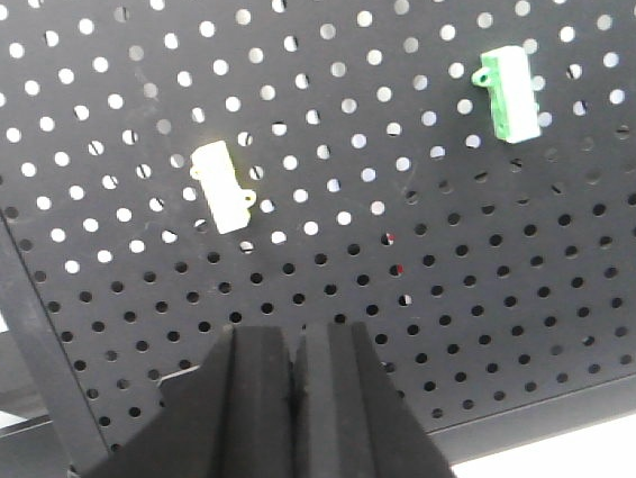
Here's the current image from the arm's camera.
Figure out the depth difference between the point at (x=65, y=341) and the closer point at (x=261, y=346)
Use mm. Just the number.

159

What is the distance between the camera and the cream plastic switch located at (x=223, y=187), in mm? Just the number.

227

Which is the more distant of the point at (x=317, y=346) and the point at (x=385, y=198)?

point at (x=385, y=198)

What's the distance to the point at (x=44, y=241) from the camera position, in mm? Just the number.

246

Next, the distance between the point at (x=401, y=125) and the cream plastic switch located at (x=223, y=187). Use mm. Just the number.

82

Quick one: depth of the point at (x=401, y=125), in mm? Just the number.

242

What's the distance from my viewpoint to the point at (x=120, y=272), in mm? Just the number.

252

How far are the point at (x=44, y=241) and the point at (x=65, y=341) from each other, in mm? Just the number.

50

